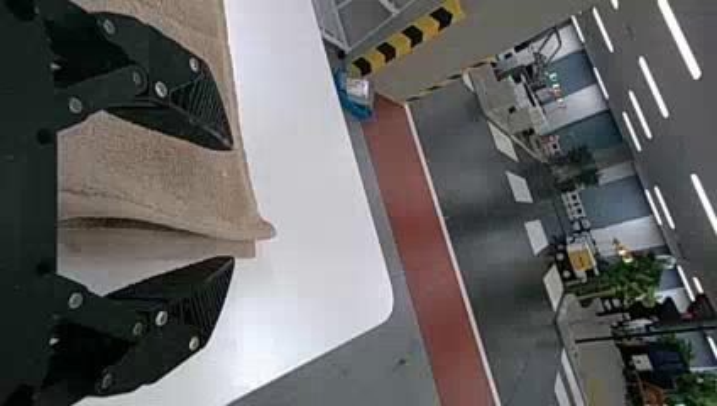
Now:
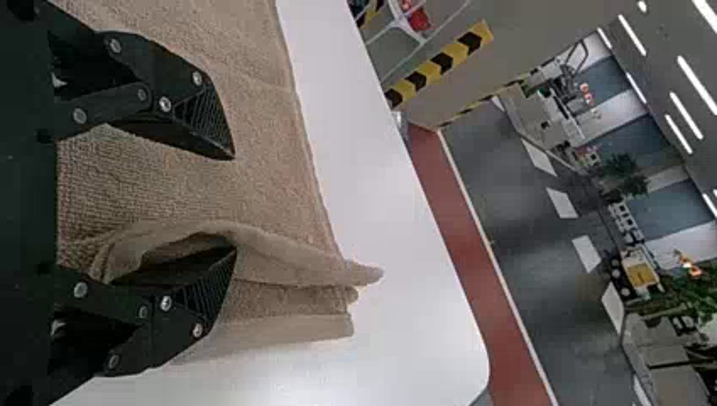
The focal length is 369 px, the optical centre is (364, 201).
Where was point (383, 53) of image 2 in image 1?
[355, 19]
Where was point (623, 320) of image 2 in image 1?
[560, 299]
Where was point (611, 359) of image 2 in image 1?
[544, 333]
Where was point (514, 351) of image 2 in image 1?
[456, 320]
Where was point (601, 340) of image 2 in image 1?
[538, 316]
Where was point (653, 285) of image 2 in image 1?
[590, 269]
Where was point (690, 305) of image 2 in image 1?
[619, 288]
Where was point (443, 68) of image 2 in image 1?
[414, 41]
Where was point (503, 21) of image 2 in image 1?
[475, 0]
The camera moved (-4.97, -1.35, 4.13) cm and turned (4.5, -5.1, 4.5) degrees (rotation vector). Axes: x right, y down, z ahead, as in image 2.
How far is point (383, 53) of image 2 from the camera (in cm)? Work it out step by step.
In image 1: (355, 19)
Lens distortion: small
Without the rotation = (355, 19) rotated by (-4.5, 5.1, -4.5) degrees = (375, 54)
Disparity in x = 375 - 383 = -8 px, too small to triangulate
Depth by eye: about 240.6 cm
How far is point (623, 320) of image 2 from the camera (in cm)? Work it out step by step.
In image 1: (560, 299)
Lens distortion: small
Without the rotation = (560, 299) rotated by (-4.5, 5.1, -4.5) degrees = (619, 319)
Disparity in x = 619 - 623 = -4 px, too small to triangulate
Depth by eye: about 607.7 cm
